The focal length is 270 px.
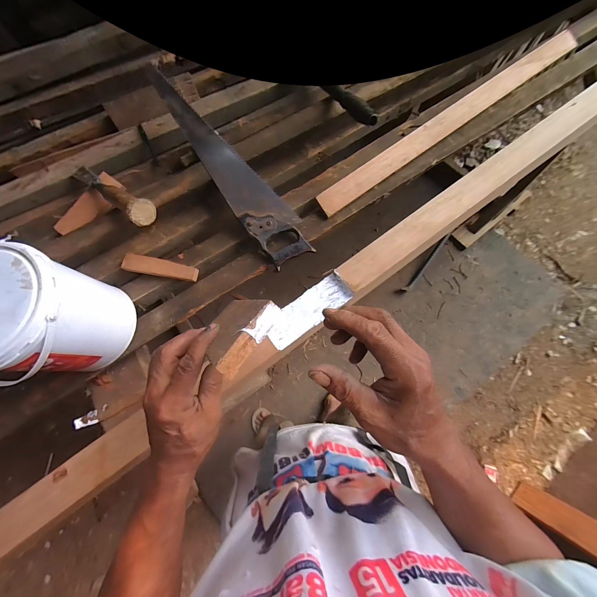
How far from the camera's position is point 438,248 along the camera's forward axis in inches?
53.72

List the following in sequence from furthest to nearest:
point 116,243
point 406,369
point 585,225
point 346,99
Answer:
point 585,225
point 116,243
point 346,99
point 406,369

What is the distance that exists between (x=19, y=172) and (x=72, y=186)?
0.100 metres

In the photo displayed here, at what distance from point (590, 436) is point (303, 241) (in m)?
1.511

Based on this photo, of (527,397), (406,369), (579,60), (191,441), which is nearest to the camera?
(406,369)

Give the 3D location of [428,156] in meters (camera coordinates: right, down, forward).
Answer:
(0.300, -0.328, 0.614)

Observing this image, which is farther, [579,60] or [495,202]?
[495,202]

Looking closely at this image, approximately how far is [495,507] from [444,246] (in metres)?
1.360

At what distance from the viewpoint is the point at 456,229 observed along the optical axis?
4.546ft

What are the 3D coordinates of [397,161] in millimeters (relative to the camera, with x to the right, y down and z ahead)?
(221, -305, 593)

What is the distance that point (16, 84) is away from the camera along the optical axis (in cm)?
57.7

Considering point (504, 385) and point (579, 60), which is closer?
point (579, 60)

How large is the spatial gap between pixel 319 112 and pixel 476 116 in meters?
0.383

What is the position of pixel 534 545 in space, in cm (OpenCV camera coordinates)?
(22.6, 23.8, 25.5)

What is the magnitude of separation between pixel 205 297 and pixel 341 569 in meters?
0.459

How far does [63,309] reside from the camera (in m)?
0.376

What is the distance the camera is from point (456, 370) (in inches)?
49.96

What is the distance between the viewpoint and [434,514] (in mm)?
298

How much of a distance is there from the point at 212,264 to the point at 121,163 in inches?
12.40

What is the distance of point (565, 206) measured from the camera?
1.519 meters

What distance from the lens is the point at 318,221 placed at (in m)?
0.586

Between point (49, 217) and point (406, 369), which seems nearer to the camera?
point (406, 369)

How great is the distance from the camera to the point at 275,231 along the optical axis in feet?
1.800
